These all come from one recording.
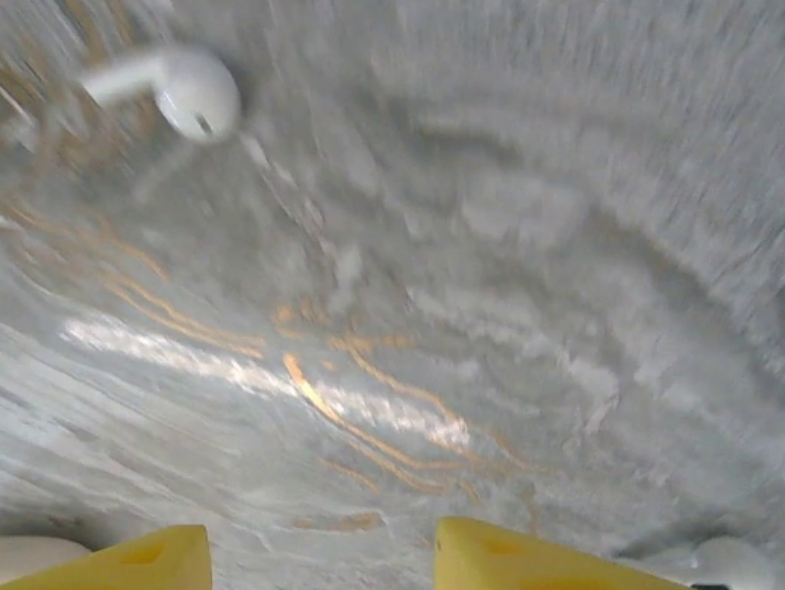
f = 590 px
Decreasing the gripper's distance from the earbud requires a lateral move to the left.
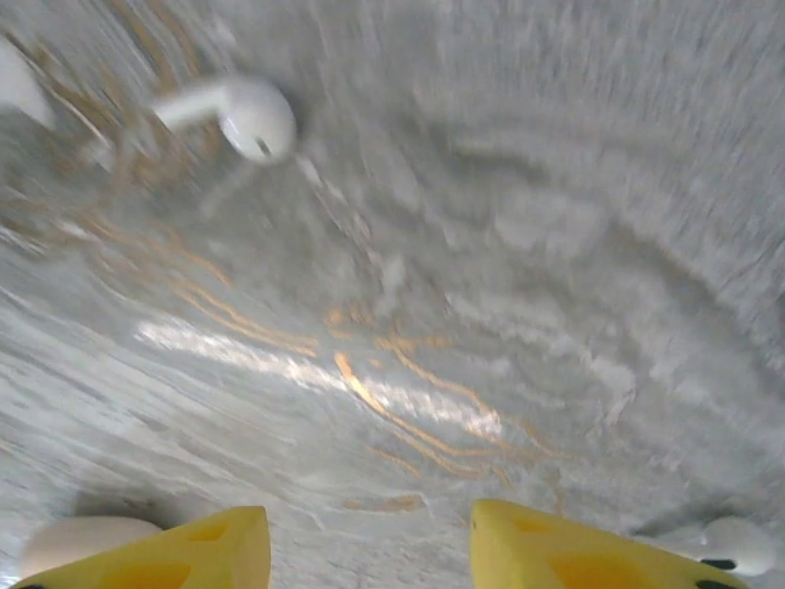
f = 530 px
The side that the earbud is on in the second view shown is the left.
